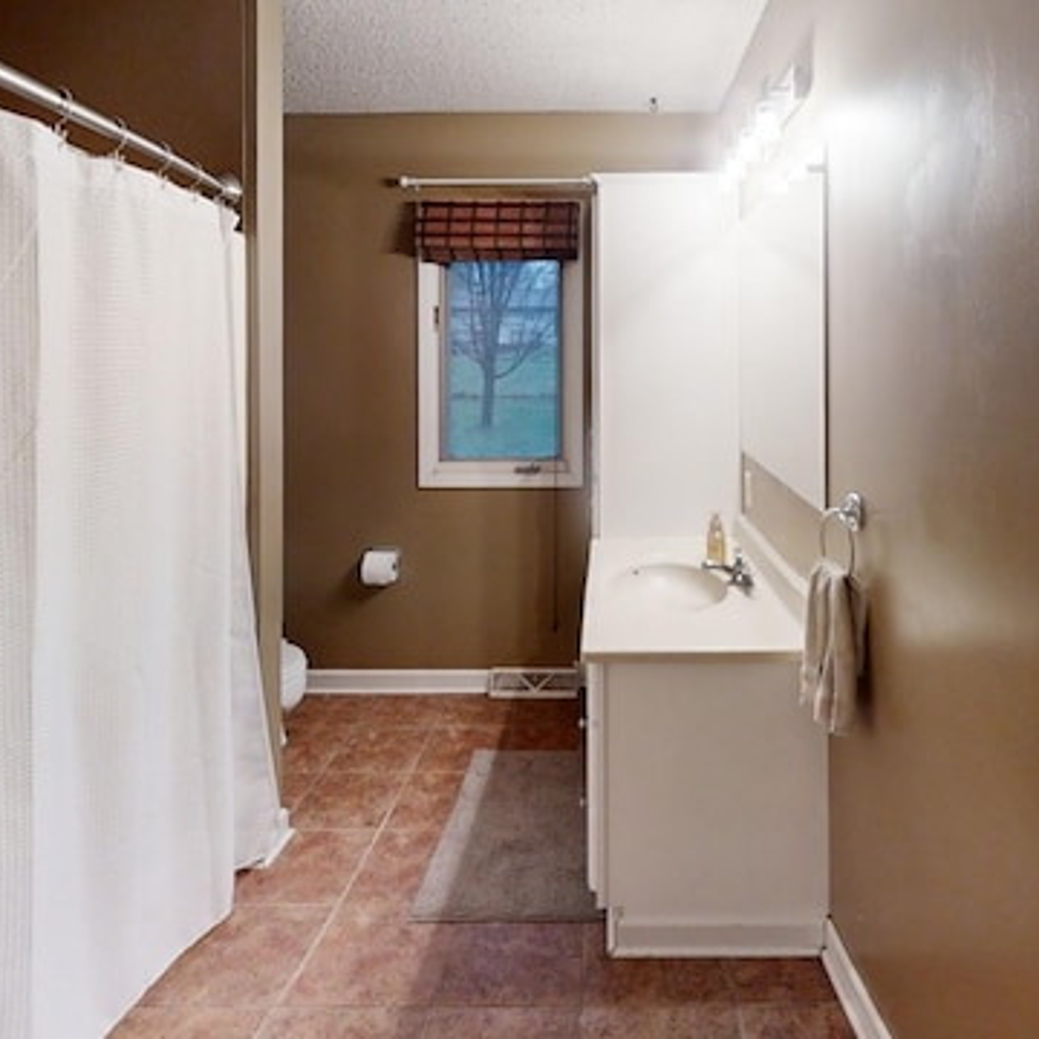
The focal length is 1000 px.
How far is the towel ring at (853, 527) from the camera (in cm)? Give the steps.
Edges: (860, 493), (845, 570)
Real size ≈ 14.9 cm
Size in the image = √((860 − 845)² + (570 − 493)²) = 78 px
Depth = focal length × real size / size in the image = 1000 × 14.9 / 78 = 191.0 cm
